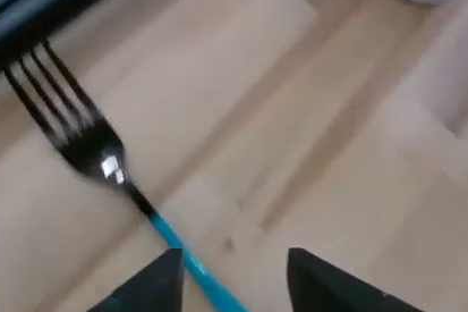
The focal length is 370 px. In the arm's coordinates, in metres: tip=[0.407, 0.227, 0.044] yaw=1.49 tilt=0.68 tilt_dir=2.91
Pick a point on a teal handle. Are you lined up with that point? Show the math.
Teal handle: at (215, 292)
Spot straight below the gripper: (217, 282)
Offset right in the picture ~ -0.001 m
Offset up in the picture ~ -0.004 m
Picture right, in the arm's axes = (cos(yaw), sin(yaw)) = (cos(1.49), sin(1.49)) = (0.081, 0.997)
Picture up, in the arm's axes = (-sin(yaw), cos(yaw)) = (-0.997, 0.081)
Move = offset right * picture right + offset up * picture up = -0.001 * (0.081, 0.997) + (-0.004) * (-0.997, 0.081) = (0.004, -0.001) m
Goal = tip + move = (0.407, 0.227) + (0.004, -0.001) = (0.411, 0.226) m
Distance to move = sqrt(0.004**2 + (-0.001)**2) = 0.004 m
Lined up (within 0.02 m)? 0.004 < 0.02, so yes
